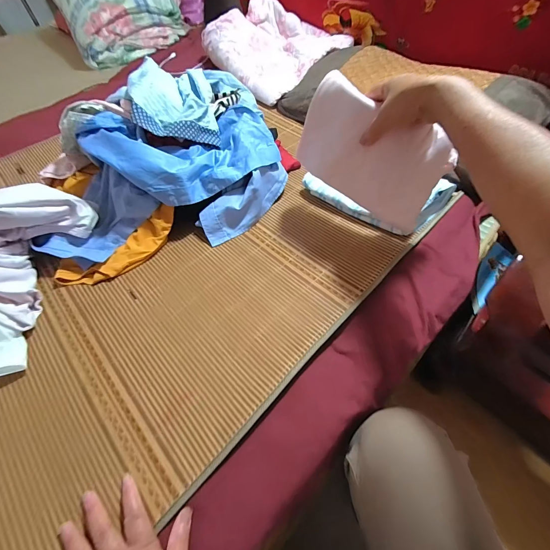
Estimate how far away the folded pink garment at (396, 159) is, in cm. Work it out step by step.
Edge pixels: (311, 100), (439, 181)
Physical size ≈ 24.3 cm
Apparent size = sqrt((439 - 311)^2 + (181 - 100)^2) = 151 px
Focal length ≈ 290 px
Distance from the camera = focal length * physical size / apparent size = 290 * 24.3 / 151 = 46.7 cm
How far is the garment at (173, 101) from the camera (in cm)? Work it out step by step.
Edge pixels: (127, 94), (214, 94)
Physical size ≈ 18.9 cm
Apparent size = 214 - 127 = 87 px
Distance from the camera = focal length * physical size / apparent size = 290 * 18.9 / 87 = 63.0 cm
